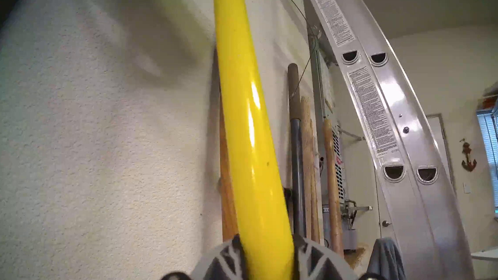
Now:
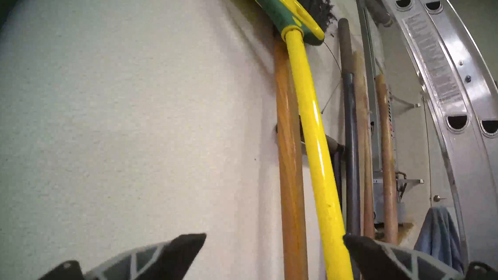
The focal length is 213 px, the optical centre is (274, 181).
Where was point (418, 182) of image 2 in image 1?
[367, 209]
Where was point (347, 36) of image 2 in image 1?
[296, 81]
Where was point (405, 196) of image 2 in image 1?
[357, 222]
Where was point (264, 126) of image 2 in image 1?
[208, 182]
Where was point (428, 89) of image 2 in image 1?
[367, 141]
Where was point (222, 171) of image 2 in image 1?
[165, 232]
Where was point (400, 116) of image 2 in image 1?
[349, 147]
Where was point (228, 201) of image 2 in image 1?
[172, 263]
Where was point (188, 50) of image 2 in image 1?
[131, 112]
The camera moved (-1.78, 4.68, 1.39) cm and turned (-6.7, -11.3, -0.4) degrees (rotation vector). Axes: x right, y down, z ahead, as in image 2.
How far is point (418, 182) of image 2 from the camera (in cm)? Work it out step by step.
In image 1: (367, 209)
Lens distortion: too large to triangulate
Depth ≈ 231.6 cm
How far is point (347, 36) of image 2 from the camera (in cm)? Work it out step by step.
In image 1: (296, 81)
Lens distortion: too large to triangulate
Depth ≈ 57.5 cm
